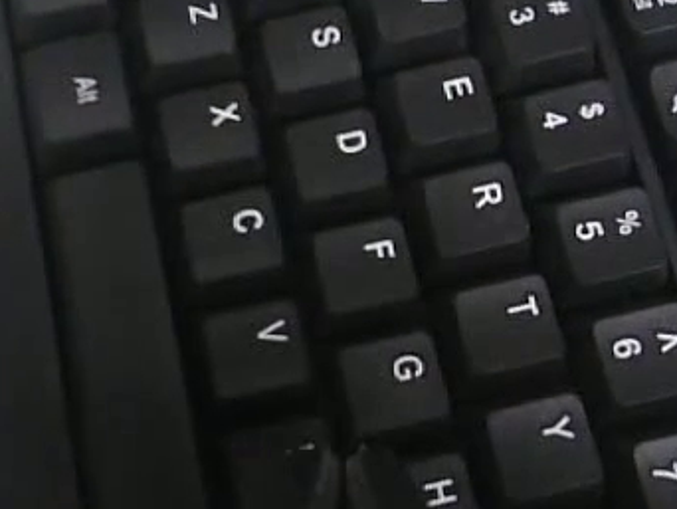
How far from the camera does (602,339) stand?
0.144m

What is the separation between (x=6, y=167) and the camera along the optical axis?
0.160m

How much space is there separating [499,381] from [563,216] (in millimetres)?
28

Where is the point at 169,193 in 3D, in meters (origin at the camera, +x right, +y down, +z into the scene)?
(-0.027, -0.010, 0.156)

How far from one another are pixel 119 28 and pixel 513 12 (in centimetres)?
6.5

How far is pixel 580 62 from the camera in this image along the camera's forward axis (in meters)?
0.160

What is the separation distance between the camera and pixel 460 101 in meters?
0.157

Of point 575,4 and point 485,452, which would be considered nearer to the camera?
point 485,452

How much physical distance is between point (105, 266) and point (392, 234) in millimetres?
45

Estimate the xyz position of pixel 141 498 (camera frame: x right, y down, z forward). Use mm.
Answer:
(-29, 35, 141)

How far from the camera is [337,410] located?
5.65 inches

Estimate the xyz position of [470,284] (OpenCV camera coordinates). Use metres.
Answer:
(0.020, 0.005, 0.149)

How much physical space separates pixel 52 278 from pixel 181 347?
2.5cm

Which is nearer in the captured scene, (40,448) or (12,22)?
(40,448)

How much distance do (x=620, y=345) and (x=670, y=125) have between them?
1.43 inches

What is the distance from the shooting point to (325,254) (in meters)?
0.150

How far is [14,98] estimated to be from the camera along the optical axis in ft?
0.536

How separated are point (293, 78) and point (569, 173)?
0.152 ft

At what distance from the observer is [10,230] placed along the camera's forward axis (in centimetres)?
15.7

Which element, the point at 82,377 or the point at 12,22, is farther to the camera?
the point at 12,22

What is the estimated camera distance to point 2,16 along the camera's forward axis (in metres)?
0.168
